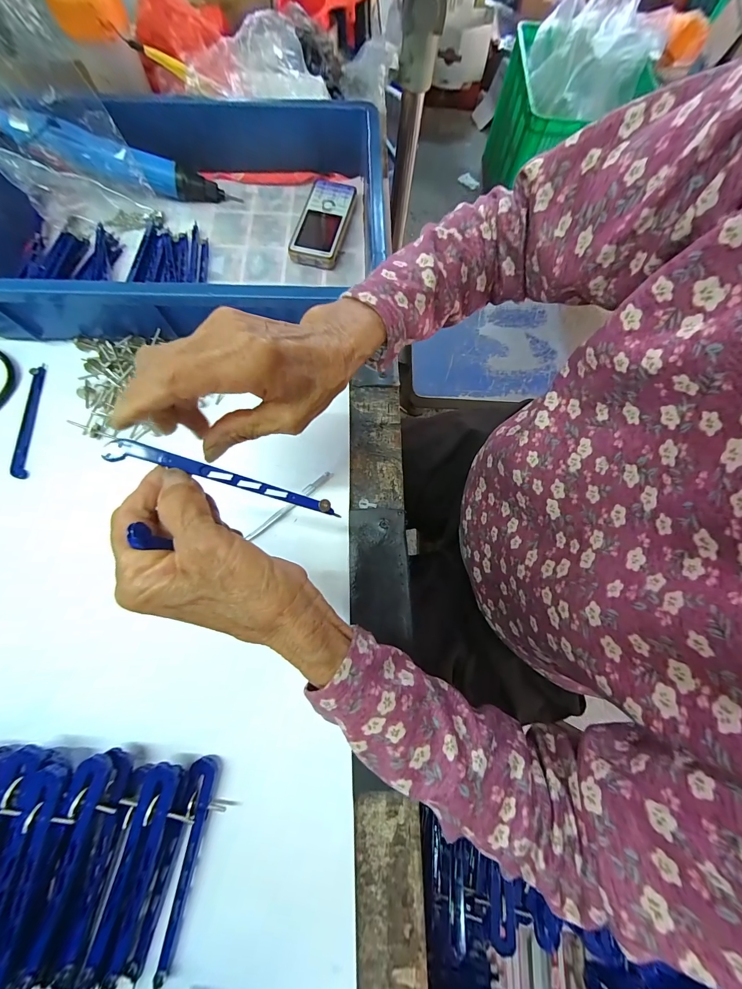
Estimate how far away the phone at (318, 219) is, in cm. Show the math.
Opposite edges: (337, 181), (308, 265)
Physical span across the view: about 11.0 cm
Span in pixels = sqrt((337 - 308)^2 + (265 - 181)^2) = 89 px
Focal length: about 330 px
Distance from the camera = focal length * physical span / span in pixels = 330 * 11.0 / 89 = 40.8 cm
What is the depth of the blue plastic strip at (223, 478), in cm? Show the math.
Opposite edges: (105, 454), (334, 509)
Physical span across the view: about 13.2 cm
Span in pixels = sqrt((334 - 105)^2 + (509 - 454)^2) = 236 px
Distance from the camera = focal length * physical span / span in pixels = 330 * 13.2 / 236 = 18.5 cm
